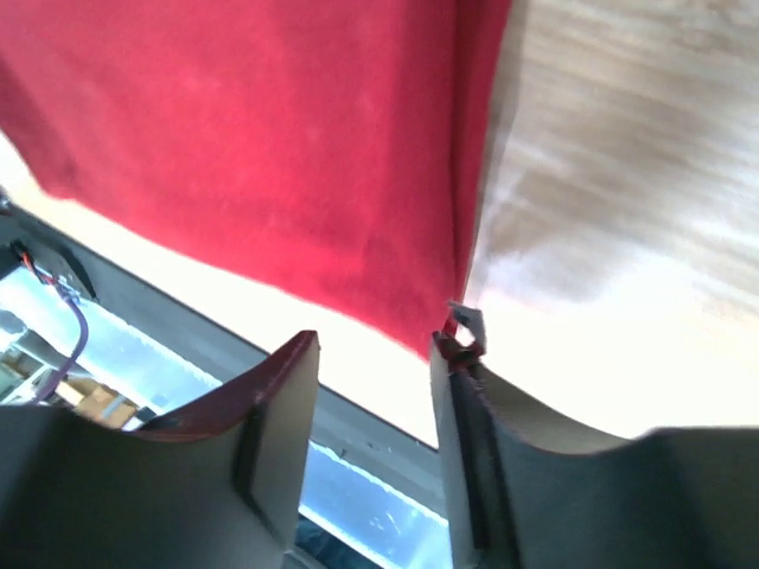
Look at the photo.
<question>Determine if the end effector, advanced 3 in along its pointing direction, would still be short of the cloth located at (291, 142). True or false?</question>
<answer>false</answer>
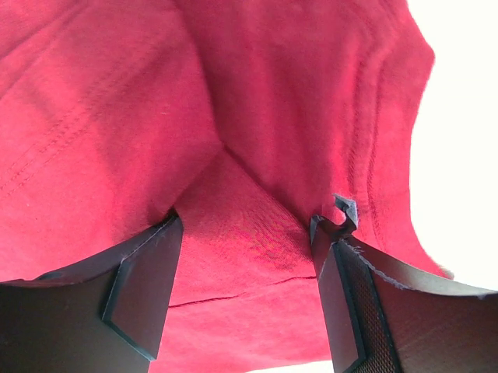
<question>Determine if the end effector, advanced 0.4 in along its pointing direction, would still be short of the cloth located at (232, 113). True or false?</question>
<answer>true</answer>
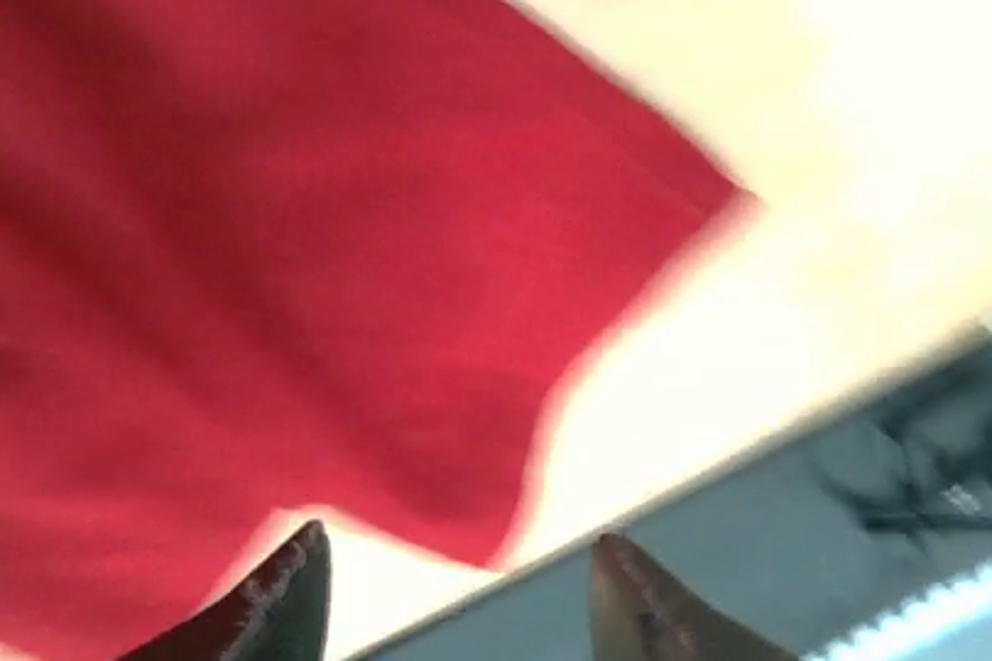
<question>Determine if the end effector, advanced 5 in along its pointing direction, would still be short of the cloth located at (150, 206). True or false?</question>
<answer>false</answer>
